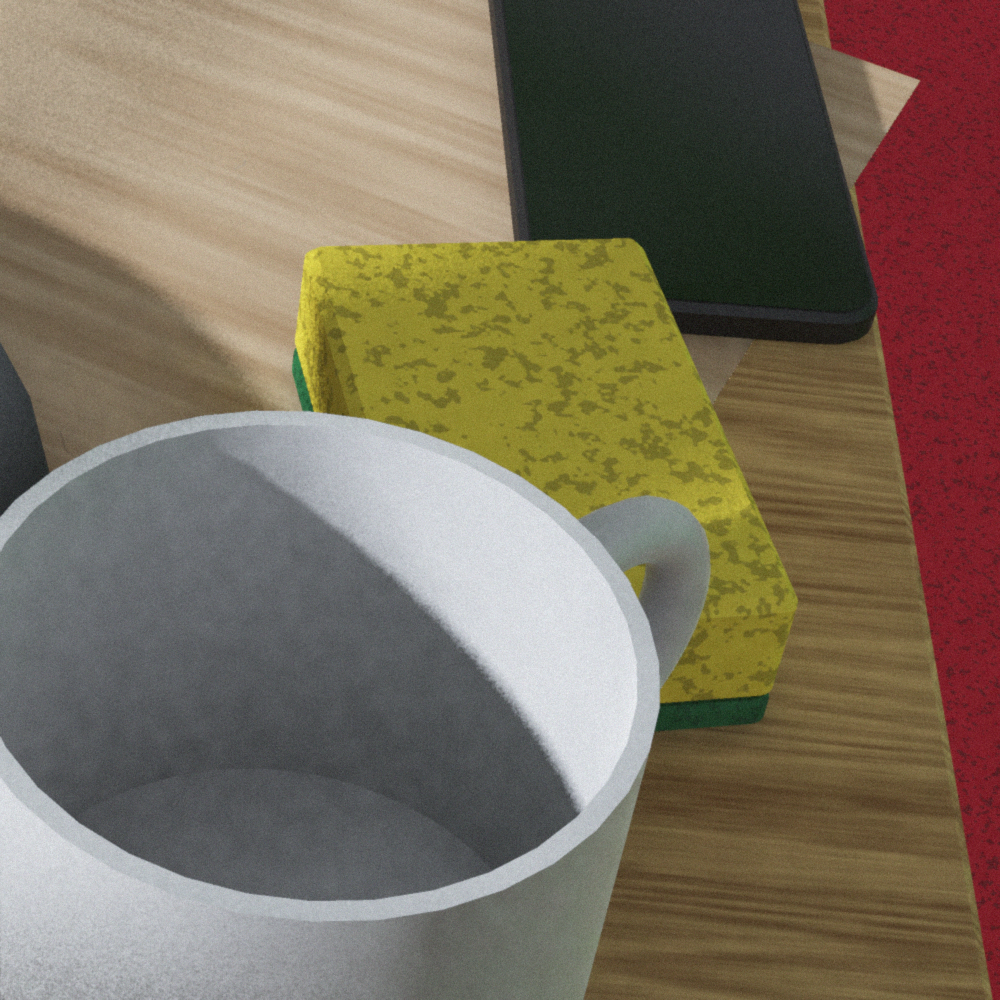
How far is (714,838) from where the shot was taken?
0.425m

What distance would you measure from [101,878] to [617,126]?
29.1 centimetres

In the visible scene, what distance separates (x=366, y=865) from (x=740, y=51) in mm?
255

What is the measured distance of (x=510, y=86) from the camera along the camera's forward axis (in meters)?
0.567

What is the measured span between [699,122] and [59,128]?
13.7 centimetres

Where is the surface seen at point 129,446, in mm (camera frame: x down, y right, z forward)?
(-7, -51, 361)

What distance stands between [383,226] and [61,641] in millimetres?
183

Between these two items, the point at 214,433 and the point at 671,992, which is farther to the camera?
the point at 671,992

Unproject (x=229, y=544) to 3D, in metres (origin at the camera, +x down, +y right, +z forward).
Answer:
(0.007, -0.040, 0.382)

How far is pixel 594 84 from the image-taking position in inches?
22.52

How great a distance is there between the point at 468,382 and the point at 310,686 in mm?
75

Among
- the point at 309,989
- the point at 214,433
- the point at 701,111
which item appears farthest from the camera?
the point at 701,111

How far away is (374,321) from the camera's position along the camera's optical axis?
46.4cm

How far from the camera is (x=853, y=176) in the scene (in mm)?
575

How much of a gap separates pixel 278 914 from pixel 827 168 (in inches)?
11.76

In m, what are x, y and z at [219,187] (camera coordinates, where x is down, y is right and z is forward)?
(-0.064, -0.058, 0.538)

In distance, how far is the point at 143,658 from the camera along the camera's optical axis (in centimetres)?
39.1

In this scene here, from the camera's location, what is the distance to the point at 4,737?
0.370 meters

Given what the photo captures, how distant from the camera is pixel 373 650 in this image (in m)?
0.397

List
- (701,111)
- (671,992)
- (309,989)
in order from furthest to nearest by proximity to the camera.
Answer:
(701,111), (671,992), (309,989)

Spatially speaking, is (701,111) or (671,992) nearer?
(671,992)

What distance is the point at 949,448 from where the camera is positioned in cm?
170.4

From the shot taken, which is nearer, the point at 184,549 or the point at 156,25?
the point at 184,549
